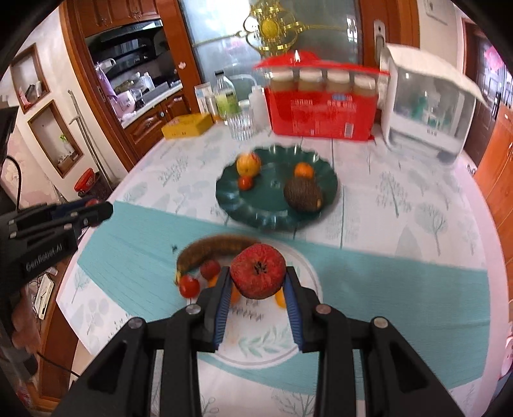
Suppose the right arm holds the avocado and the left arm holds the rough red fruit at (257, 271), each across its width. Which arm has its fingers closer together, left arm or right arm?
left arm
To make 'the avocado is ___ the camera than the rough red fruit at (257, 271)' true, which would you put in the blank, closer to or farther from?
farther from
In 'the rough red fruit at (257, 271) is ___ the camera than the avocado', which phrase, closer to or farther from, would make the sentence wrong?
farther from
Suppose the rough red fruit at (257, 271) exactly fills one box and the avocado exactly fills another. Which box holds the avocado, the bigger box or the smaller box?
the bigger box
